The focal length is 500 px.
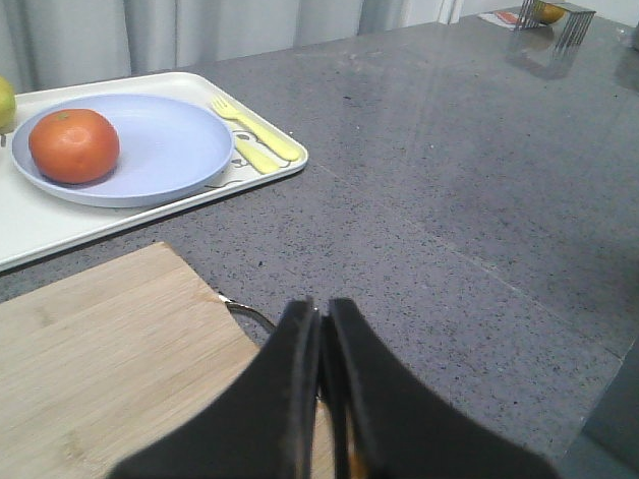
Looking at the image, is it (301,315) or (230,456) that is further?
(301,315)

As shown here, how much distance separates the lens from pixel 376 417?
0.072 meters

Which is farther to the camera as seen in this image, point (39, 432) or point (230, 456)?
point (39, 432)

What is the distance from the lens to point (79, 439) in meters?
0.266

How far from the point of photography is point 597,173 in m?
0.627

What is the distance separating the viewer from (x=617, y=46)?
1174 mm

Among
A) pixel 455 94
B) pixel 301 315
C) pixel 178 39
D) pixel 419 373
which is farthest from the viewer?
pixel 455 94

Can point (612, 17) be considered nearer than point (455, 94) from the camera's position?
No

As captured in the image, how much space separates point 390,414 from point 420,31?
3.593ft

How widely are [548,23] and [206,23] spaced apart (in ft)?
2.990

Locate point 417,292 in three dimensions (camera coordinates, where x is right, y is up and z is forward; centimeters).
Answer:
(8.0, -4.3, 41.0)

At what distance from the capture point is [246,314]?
0.363 meters

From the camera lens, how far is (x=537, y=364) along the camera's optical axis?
370 mm

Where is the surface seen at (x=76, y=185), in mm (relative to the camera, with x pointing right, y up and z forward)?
(-219, 49, 451)

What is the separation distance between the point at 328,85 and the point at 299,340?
0.682m

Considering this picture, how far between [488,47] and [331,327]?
1.051 metres

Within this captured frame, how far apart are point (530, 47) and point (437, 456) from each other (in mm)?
1171

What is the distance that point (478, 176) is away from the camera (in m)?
0.580

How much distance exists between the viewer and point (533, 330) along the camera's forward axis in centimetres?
39.7

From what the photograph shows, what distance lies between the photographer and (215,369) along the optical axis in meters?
0.308

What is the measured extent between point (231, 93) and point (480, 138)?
34.1cm

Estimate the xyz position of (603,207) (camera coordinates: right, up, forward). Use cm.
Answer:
(31.9, 3.6, 56.3)

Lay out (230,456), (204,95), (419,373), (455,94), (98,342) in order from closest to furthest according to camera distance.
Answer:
(230,456) → (98,342) → (419,373) → (204,95) → (455,94)
